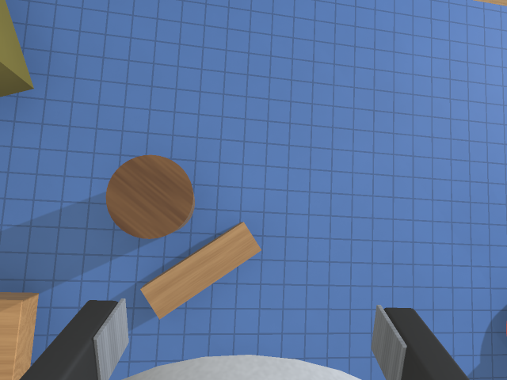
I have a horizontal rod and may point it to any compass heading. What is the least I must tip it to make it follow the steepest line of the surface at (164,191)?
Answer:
approximately 0 degrees
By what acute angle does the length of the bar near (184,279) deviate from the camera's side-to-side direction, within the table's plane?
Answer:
approximately 33 degrees
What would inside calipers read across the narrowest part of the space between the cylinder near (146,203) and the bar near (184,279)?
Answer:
approximately 2 cm
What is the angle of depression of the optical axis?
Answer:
approximately 79 degrees
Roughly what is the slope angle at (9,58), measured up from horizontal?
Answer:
approximately 90 degrees
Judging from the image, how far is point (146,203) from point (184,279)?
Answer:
approximately 8 cm
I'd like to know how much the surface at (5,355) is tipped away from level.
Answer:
approximately 0 degrees
